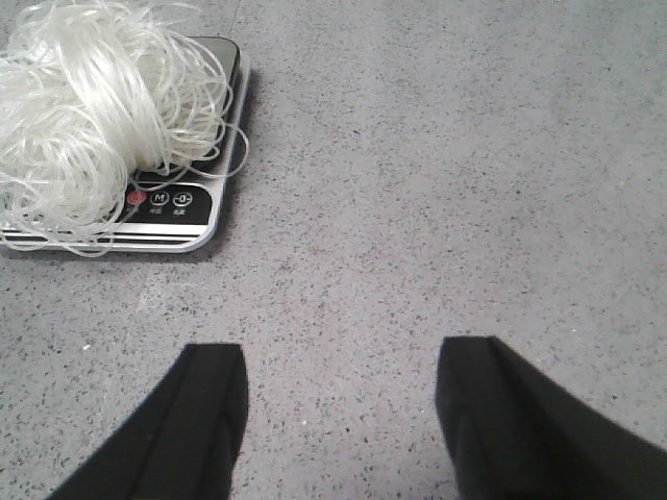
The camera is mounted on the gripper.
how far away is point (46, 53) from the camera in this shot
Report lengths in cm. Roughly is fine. It's roughly 29 cm from the lens.
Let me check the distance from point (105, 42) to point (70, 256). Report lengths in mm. Roughly 133 mm in a straight line.
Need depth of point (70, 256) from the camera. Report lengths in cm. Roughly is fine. It's about 33 cm away.
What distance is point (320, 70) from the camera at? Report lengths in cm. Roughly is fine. 45 cm.
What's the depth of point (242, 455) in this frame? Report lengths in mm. Roughly 255 mm.
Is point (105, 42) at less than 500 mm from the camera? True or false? true
